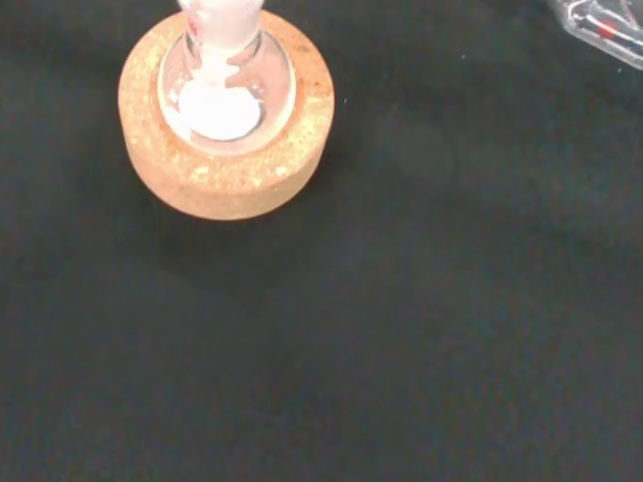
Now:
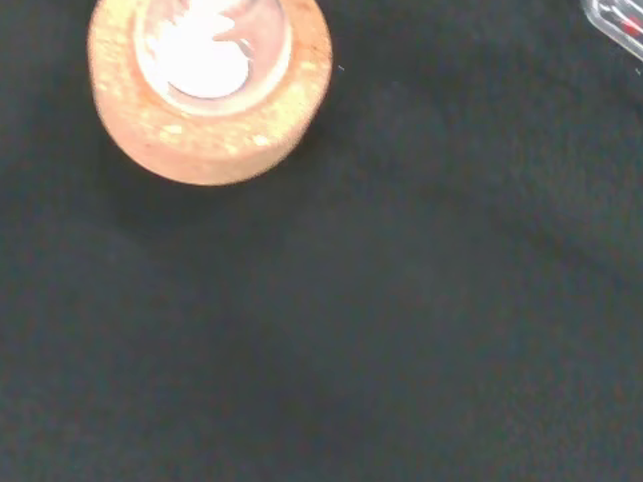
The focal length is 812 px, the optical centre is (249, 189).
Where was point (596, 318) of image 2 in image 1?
[612, 298]
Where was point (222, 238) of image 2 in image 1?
[256, 264]
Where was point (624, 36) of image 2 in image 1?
[602, 40]
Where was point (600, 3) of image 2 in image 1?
[574, 13]
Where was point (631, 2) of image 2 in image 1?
[602, 8]
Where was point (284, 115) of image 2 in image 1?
[299, 145]
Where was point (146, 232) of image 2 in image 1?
[187, 268]
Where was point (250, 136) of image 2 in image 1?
[271, 168]
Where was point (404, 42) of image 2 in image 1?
[399, 70]
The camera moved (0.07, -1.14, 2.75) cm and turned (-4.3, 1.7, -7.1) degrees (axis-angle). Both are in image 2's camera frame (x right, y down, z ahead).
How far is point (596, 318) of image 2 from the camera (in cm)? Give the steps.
Match in image 1: (612, 298)
Lens distortion: small
Without the rotation = (612, 298) rotated by (4.3, -1.7, 7.1) degrees = (568, 277)
Parallax in y = 277 - 318 = -41 px
Pixels from centre = 277 - 189 = 88 px
Depth = (focal length · move down - pixels from centre · move ahead) / parallax = (812 · (-1.14) - 88 · 2.75) / (-41) = (-925.68 - 242) / (-41) = -1167.68 / (-41) = 28.5 cm
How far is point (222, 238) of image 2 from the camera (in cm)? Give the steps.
Match in image 1: (256, 264)
Lens distortion: small
Without the rotation = (256, 264) rotated by (4.3, -1.7, 7.1) degrees = (226, 202)
Parallax in y = 202 - 238 = -36 px
Pixels from centre = 202 - 189 = 13 px
Depth = (focal length · move down - pixels from centre · move ahead) / parallax = (812 · (-1.14) - 13 · 2.75) / (-36) = (-925.68 - 35.75) / (-36) = -961.43 / (-36) = 26.7 cm
